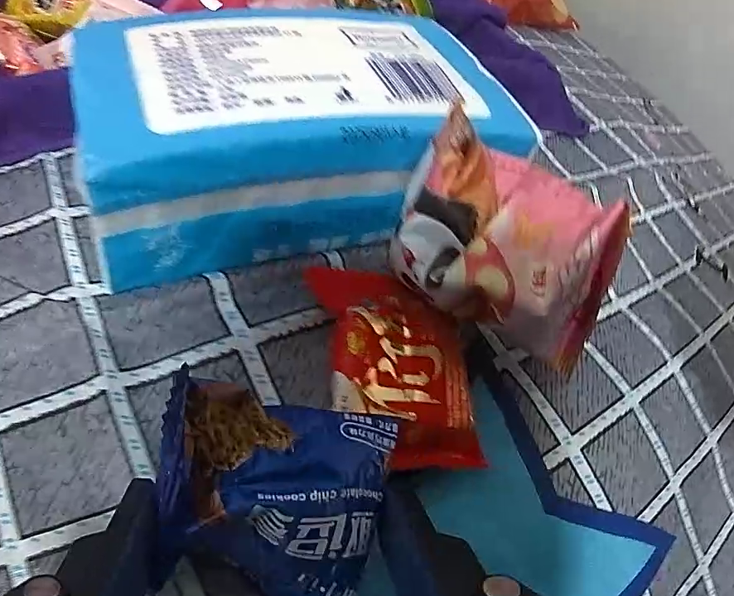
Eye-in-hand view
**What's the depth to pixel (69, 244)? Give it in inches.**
Estimated at 6.1 in.

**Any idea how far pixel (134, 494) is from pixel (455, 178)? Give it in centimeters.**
Best guess: 11.2 cm.

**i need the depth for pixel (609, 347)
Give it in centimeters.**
Roughly 19.8 cm.

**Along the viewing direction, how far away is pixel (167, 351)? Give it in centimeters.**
The camera is 14.3 cm from pixel (167, 351).

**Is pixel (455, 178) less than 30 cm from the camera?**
yes

